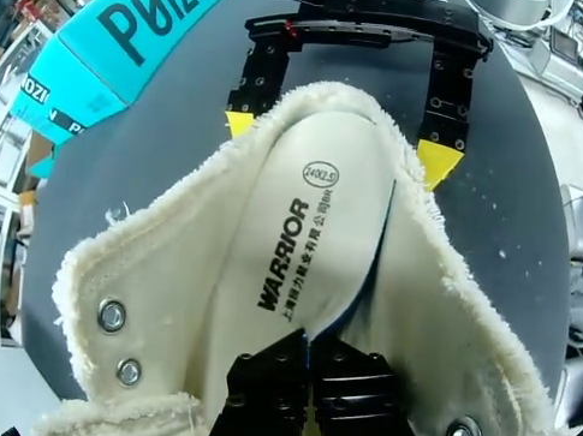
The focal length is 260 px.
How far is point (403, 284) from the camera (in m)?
0.086
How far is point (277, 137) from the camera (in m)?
0.102
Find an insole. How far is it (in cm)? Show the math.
Pixel: (308, 234)
Opposite edges: (230, 247), (359, 295)
Size in the image = sqrt((359 - 230)^2 + (295 - 247)^2) = 138 px
Actual size: about 5.5 cm
Distance = focal length * actual size / size in the image = 260 * 5.5 / 138 = 10.4 cm
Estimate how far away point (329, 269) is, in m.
0.100
